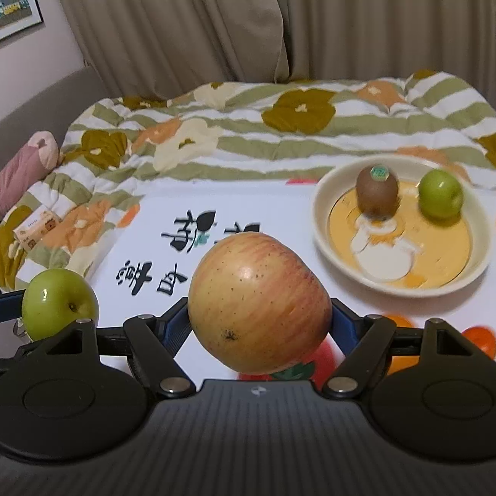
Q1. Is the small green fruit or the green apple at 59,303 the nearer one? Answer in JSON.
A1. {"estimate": "green apple"}

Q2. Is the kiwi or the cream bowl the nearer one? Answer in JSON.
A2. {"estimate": "cream bowl"}

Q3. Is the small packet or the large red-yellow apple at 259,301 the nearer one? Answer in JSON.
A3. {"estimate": "large red-yellow apple"}

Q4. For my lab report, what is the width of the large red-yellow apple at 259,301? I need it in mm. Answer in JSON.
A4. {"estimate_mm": 59}

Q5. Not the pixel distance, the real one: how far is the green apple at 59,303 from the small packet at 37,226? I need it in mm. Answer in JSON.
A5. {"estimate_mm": 785}

